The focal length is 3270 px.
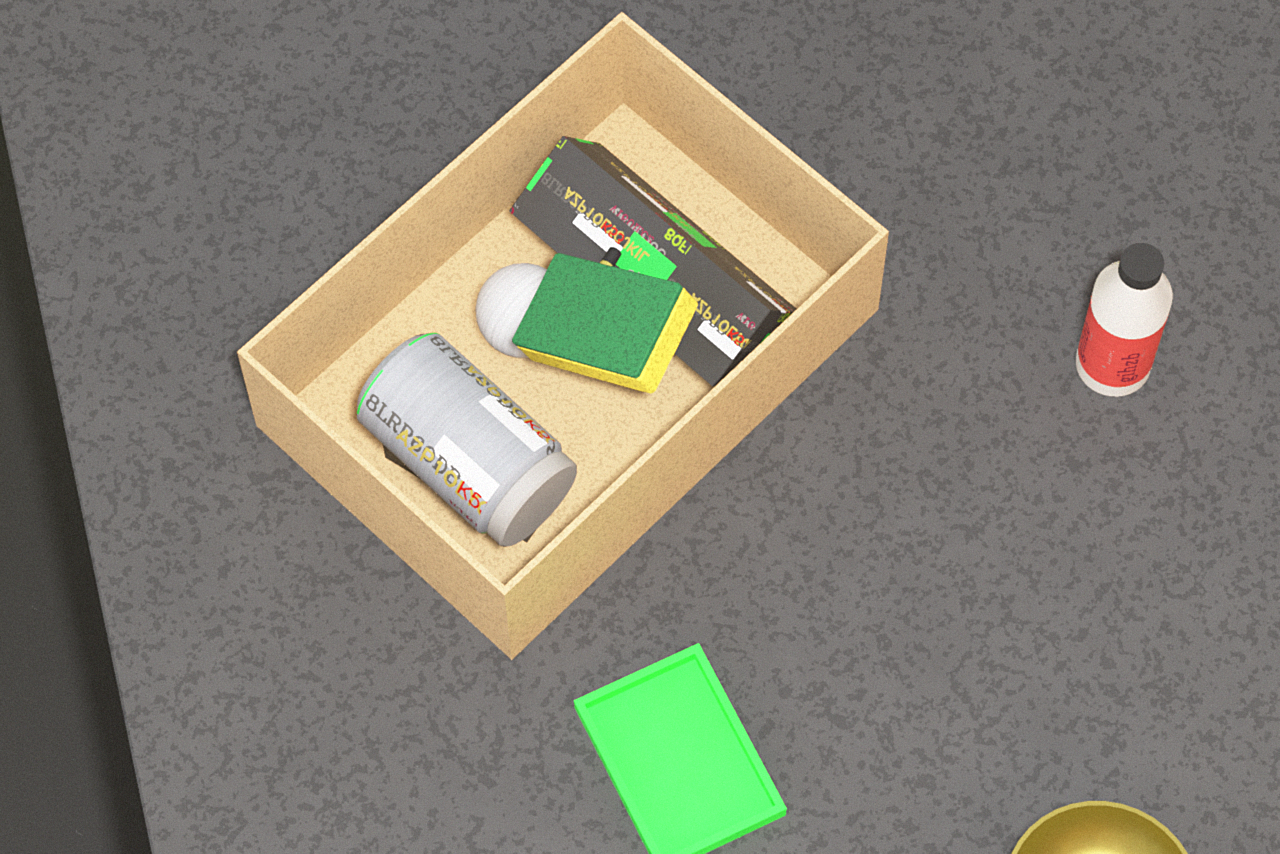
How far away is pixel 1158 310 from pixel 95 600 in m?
1.181

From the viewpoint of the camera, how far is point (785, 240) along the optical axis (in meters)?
2.419

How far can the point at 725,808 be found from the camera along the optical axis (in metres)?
2.234

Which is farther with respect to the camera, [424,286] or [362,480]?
[424,286]

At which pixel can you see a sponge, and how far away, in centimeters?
(605, 322), 224.6 centimeters

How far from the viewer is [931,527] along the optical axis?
2324 mm

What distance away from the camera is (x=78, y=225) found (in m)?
2.430

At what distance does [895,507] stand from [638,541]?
0.606ft

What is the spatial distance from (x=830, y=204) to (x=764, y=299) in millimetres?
83

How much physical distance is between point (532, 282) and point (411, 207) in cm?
10.3

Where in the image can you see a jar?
[466, 438]

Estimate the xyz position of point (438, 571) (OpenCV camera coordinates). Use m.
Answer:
(-0.139, 0.100, 2.263)

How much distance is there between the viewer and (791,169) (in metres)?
2.326

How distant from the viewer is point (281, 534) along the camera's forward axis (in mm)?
2324

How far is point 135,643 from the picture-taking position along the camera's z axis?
2.290 m

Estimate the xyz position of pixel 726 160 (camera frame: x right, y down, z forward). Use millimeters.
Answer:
(63, -195, 2401)

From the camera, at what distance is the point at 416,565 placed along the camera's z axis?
7.537ft
